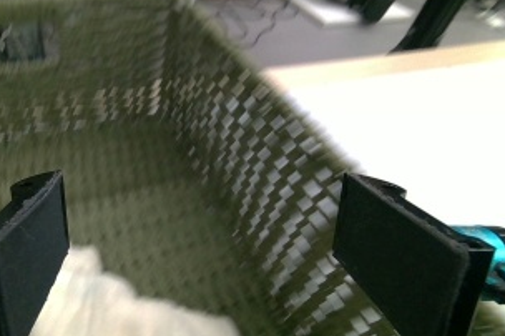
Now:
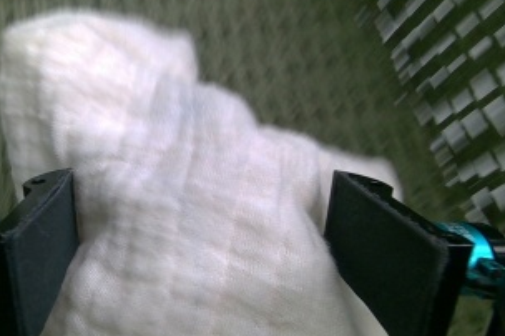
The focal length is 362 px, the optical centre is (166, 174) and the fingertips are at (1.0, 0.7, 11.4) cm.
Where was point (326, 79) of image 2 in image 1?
[189, 258]
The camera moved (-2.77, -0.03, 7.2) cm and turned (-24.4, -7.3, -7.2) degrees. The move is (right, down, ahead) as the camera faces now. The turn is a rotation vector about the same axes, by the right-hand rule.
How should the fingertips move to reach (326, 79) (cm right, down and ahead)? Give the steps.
Same point in image 1: (189, 258)
Lens distortion: small
Corrected for the turn = (189, 258) rotated by (24.4, 7.3, 7.2) degrees = (235, 107)
Parallax in x = 235 - 326 = -91 px
Pixels from centre = 235 - 166 = 69 px
Depth = (focal length * move right - pixels from centre * move ahead) / parallax = (362 * (-2.77) - 69 * 7.2) / (-91) = (-1002.74 - 496.8) / (-91) = -1499.54 / (-91) = 16.5 cm
Right of the camera = (x - centre x) * depth / focal length = (326 - 166) * 16.5 / 362 = 7.3 cm
Down from the camera = (y - centre y) * depth / focal length = (79 - 174) * 16.5 / 362 = -4.3 cm
Offset = (right, down, depth) - fingertips = (7.3, -4.3, 16.5) - (1.0, 0.7, 11.4) = (6.3, -5.0, 5.1) cm
Between the fingers? no
